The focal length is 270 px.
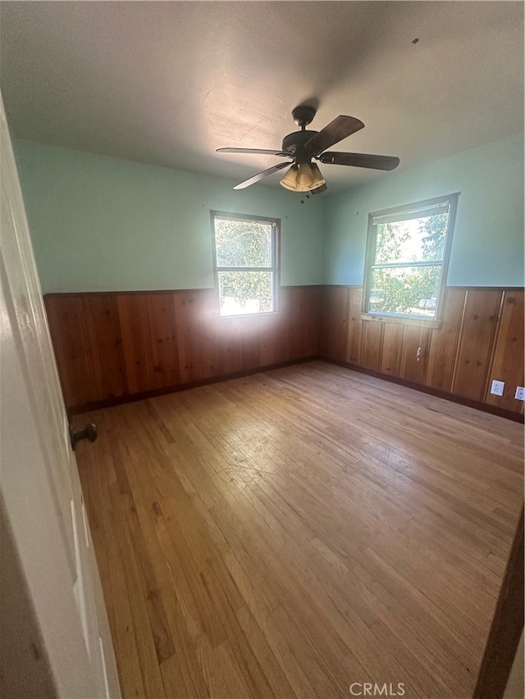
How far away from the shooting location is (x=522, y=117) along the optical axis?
2.04 meters

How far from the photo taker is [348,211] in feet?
12.4

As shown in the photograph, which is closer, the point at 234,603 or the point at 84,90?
the point at 234,603

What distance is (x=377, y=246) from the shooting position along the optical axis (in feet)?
11.6

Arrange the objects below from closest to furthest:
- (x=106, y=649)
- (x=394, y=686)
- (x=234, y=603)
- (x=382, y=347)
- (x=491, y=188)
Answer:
1. (x=106, y=649)
2. (x=394, y=686)
3. (x=234, y=603)
4. (x=491, y=188)
5. (x=382, y=347)

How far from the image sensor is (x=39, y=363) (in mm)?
502

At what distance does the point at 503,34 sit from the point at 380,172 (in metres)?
1.80

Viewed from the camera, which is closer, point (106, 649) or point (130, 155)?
point (106, 649)

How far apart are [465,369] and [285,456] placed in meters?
2.18

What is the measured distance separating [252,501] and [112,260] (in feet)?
8.44

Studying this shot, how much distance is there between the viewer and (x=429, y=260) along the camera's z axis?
3.03 meters

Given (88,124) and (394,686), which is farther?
(88,124)

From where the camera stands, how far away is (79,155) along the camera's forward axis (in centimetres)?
248

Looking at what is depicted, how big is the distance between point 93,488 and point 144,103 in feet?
8.40

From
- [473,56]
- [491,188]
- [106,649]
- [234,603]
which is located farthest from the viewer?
[491,188]

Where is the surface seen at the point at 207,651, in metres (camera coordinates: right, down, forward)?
(-0.20, 1.10, 1.00)

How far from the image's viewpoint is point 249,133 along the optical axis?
2.27m

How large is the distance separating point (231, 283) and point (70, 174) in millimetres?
1844

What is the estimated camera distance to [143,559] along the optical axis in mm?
1328

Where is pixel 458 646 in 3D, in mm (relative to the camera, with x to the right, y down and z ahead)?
(721, 1097, 1013)

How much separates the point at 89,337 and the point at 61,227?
1028 millimetres

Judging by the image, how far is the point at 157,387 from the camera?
321 centimetres

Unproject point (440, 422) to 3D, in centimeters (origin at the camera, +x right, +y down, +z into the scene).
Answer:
(166, 68, 256)
